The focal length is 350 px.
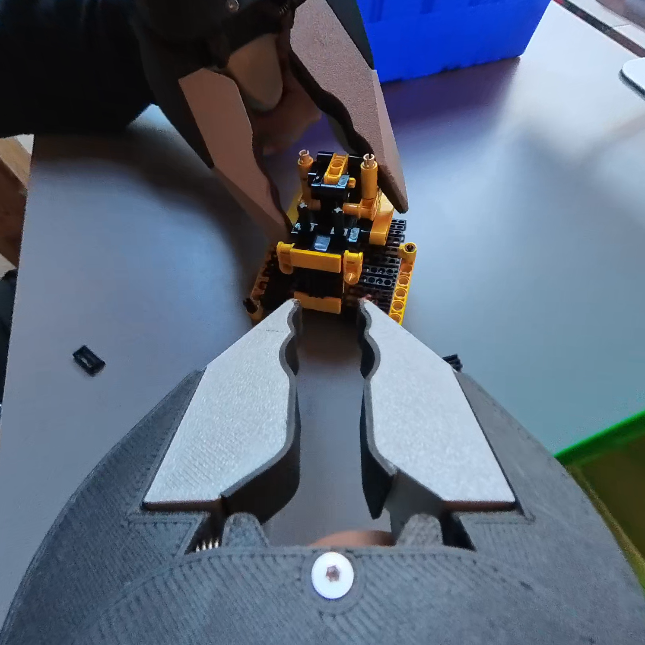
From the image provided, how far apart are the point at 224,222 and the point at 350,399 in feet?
0.49

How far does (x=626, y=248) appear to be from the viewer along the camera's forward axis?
231 mm

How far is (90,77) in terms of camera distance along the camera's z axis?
253 millimetres

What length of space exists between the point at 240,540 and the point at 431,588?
0.03m

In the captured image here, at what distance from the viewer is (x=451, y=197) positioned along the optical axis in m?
0.26

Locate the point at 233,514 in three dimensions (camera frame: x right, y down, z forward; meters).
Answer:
(-0.016, 0.035, 0.063)

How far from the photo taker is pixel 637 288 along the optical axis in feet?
0.70

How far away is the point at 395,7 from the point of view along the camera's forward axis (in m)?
0.28

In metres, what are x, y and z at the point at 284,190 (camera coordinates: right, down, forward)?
(-0.028, -0.097, 0.263)

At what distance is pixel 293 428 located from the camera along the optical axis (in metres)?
0.08

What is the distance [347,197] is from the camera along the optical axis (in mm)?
173

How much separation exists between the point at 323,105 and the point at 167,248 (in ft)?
0.42

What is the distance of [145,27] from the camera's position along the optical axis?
0.17 meters

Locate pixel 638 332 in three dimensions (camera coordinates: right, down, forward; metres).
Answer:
(0.183, 0.006, 0.197)

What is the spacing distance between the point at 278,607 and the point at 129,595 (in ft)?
0.07

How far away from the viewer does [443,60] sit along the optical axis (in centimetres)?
33.6

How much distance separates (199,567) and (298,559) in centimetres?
1.4
